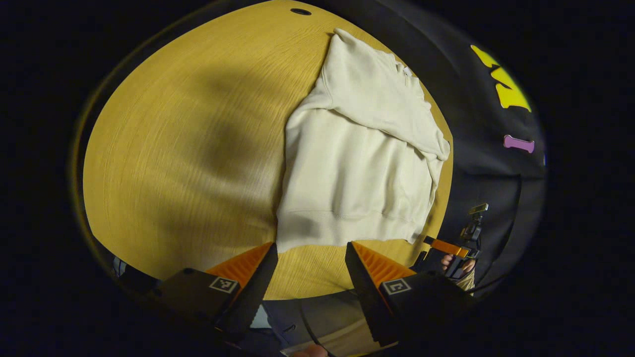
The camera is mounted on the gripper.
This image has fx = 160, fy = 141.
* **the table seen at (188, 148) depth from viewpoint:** 0.11 metres.
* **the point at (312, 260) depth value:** 0.20 metres.
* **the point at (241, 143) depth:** 0.13 metres.
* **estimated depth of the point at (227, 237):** 0.14 metres.
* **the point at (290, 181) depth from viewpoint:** 0.16 metres.
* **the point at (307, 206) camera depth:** 0.18 metres.
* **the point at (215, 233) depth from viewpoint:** 0.13 metres.
